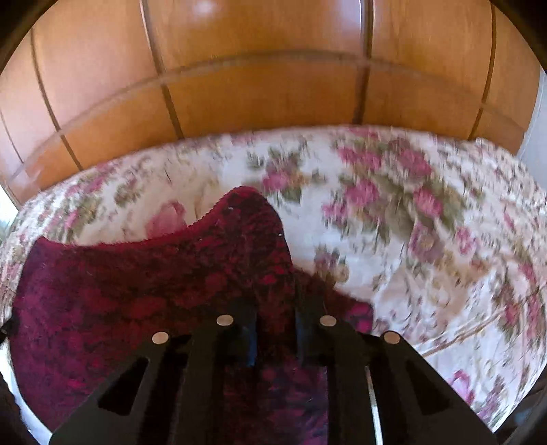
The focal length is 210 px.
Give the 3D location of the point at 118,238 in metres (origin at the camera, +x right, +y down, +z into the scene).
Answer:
(-0.203, 0.013, 0.218)

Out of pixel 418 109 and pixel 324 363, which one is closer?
pixel 324 363

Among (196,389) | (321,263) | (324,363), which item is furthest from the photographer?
(321,263)

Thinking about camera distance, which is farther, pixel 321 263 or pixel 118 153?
pixel 118 153

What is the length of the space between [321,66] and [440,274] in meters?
0.395

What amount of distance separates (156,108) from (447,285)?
1.875ft

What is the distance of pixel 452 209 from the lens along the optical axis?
0.231 meters

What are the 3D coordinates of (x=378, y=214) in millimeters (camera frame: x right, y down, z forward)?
(125, -16, 228)

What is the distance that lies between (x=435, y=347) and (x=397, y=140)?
0.354 m

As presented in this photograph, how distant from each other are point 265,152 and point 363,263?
0.208 m

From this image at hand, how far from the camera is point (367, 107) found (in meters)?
0.373

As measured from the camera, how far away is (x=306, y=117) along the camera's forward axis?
396 mm

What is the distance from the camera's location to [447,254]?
189 millimetres

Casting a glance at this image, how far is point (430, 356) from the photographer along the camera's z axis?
4.74 inches

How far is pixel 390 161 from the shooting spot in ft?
0.947

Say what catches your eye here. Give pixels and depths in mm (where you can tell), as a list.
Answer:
- flowered bedspread [427, 239]: 204 mm
- garment [136, 290]

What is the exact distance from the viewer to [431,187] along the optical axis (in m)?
0.256

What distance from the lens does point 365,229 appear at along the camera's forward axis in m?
0.215
